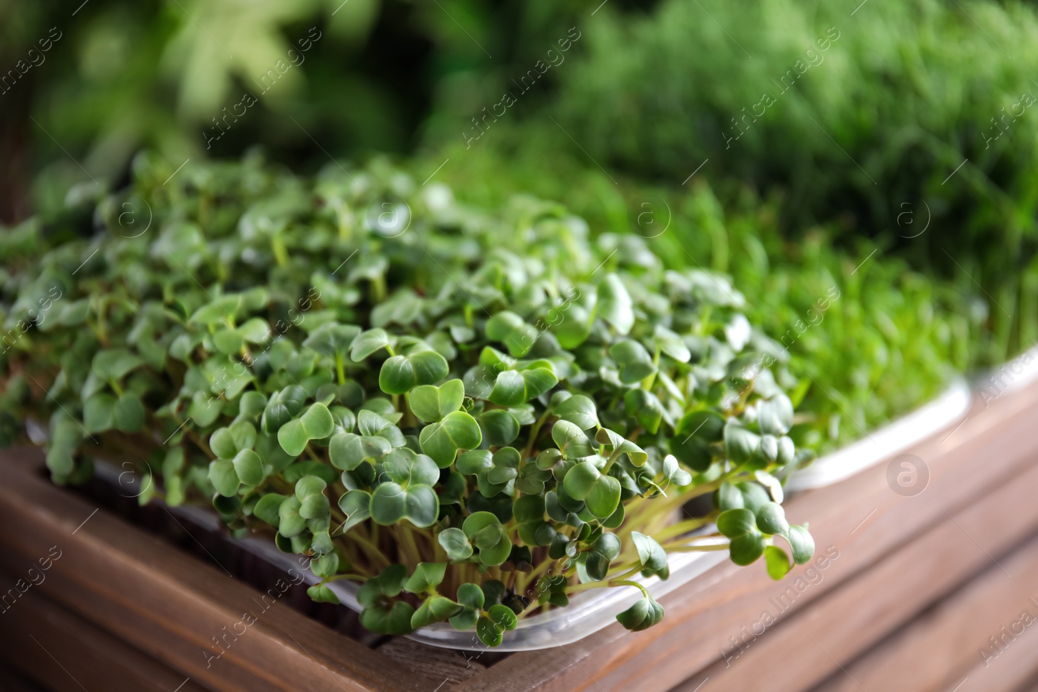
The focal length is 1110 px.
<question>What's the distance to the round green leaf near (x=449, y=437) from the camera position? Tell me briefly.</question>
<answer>21.4 cm from the camera.</answer>
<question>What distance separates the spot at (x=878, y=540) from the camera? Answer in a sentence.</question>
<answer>The spot at (x=878, y=540) sits about 29.3 cm away.</answer>
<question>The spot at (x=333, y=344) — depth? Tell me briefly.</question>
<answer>24.4 cm.</answer>
